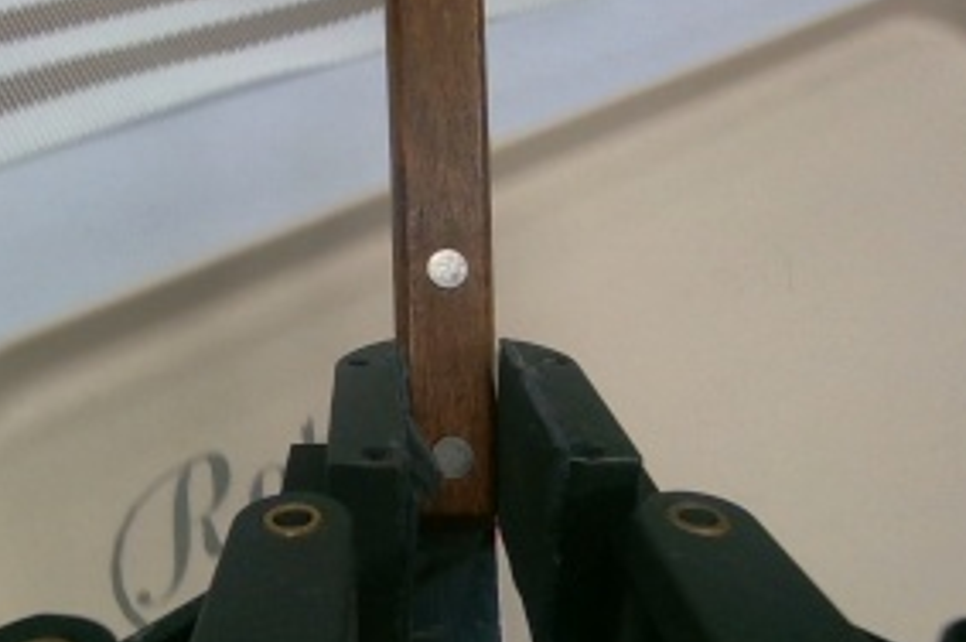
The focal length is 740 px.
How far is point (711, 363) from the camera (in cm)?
19.1
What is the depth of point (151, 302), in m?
0.158
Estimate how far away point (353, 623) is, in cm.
6.4
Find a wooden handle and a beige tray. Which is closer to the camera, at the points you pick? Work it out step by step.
Wooden handle: pixel (438, 230), depth ~ 10.3 cm
Beige tray: pixel (800, 233), depth ~ 21.7 cm
Compare the depths: 10.3 < 21.7
Closer: wooden handle
